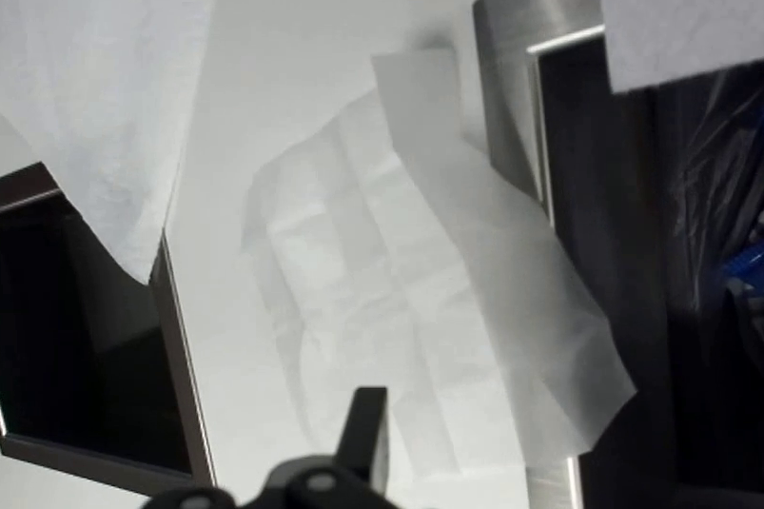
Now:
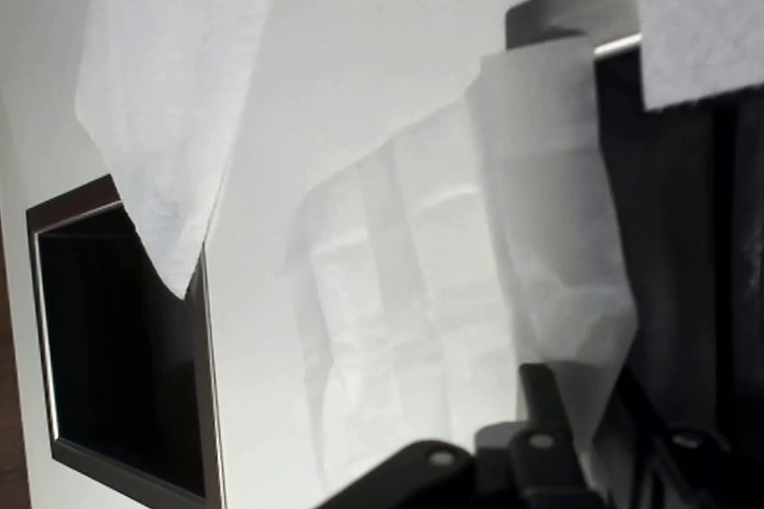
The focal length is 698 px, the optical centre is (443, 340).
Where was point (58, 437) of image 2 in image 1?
[6, 432]
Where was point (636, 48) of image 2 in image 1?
[599, 40]
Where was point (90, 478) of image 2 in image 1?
[51, 468]
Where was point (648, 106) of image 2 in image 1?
[614, 90]
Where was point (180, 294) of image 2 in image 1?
[143, 280]
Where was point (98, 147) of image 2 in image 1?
[22, 135]
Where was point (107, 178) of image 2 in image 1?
[39, 166]
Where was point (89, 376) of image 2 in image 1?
[34, 368]
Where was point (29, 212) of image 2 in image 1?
out of view
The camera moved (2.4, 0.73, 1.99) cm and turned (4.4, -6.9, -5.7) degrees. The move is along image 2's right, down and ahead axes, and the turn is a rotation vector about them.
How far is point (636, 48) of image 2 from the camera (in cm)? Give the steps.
Match in image 1: (599, 40)
Lens distortion: small
Without the rotation = (599, 40) rotated by (-4.4, 6.9, 5.7) degrees = (711, 113)
Parallax in x = 711 - 636 = 75 px
Pixels from centre = 711 - 443 = 268 px
Depth = (focal length * move right - pixels from centre * move ahead) / parallax = (698 * 2.4 - 268 * 1.99) / 75 = (1675.2 - 533.32) / 75 = 1141.88 / 75 = 15.2 cm
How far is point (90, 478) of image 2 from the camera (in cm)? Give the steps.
Match in image 1: (51, 468)
Lens distortion: small
Without the rotation = (51, 468) rotated by (-4.4, 6.9, 5.7) degrees = (138, 481)
Parallax in x = 138 - 90 = 48 px
Pixels from centre = 138 - 443 = -305 px
Depth = (focal length * move right - pixels from centre * move ahead) / parallax = (698 * 2.4 - (-305) * 1.99) / 48 = (1675.2 - (-606.95)) / 48 = 2282.15 / 48 = 47.5 cm
